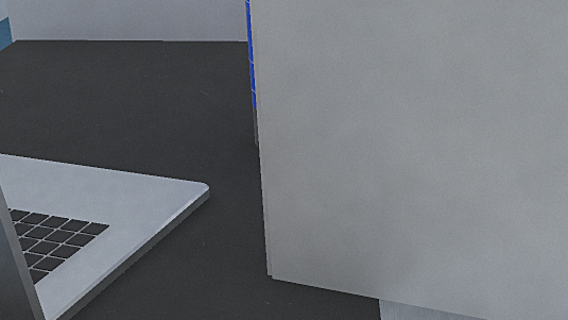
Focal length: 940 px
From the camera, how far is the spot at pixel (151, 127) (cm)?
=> 98.0 centimeters.
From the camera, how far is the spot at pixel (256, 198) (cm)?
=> 81.1 centimeters.
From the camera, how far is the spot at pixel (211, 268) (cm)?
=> 70.5 centimeters.
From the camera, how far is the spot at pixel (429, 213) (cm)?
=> 60.7 centimeters.
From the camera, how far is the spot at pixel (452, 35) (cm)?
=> 55.3 centimeters.
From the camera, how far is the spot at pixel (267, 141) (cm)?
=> 64.1 centimeters.
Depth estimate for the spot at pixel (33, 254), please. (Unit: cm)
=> 71.4 centimeters.
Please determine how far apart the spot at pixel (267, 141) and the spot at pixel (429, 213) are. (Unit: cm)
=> 12.1 centimeters.
